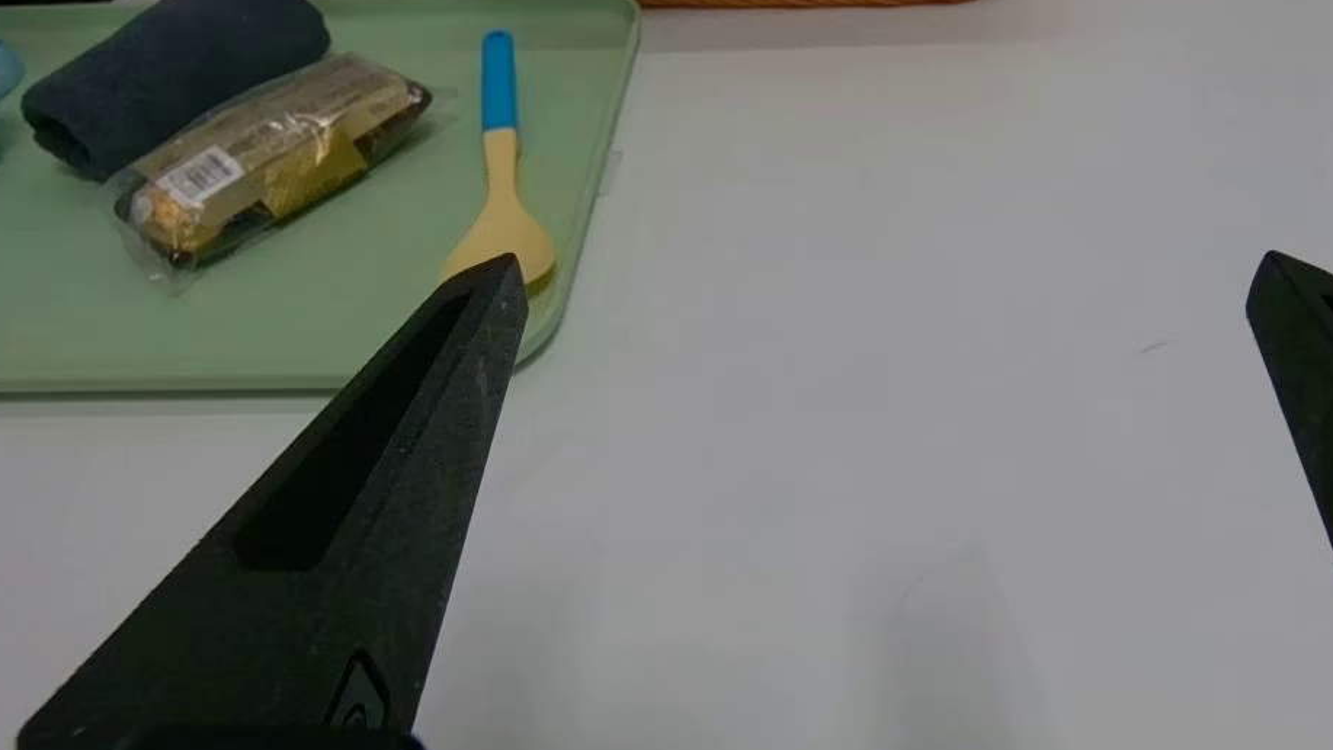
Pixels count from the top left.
(1) If the blue handle rolls and bumps the food packet at (294, 138), does the food packet at (294, 138) get pushed right or left as the camera sees it?
Solution: left
(2) Looking at this photo directly, which side of the picture is the dark grey cloth at (236, 29) on, left or right?
Solution: left
(3) Would a gripper entering from the left border of the photo reach the dark grey cloth at (236, 29) sooner than one entering from the right border?
Solution: yes
(4) Suppose the blue handle is rotated so it points at the food packet at (294, 138). Does it then point right or left in the camera's view?
Solution: left
